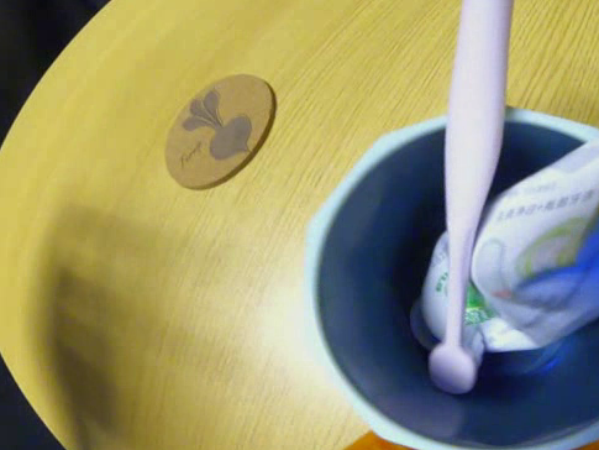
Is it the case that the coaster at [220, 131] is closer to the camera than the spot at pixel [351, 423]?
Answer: No.
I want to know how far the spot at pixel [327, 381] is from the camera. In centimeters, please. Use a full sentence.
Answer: In this image, the depth of the spot at pixel [327, 381] is roughly 17.8 cm.
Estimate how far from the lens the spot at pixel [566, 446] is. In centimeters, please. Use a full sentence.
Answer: The camera is separated from the spot at pixel [566, 446] by 5.0 cm.
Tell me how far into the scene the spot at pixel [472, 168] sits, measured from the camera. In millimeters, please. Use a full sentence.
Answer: The distance from the camera to the spot at pixel [472, 168] is 75 mm.
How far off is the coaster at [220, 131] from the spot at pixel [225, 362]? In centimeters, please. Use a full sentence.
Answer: The 3D distance between the spot at pixel [225, 362] and the coaster at [220, 131] comes to 15.2 cm.
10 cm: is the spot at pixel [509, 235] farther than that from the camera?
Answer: No.
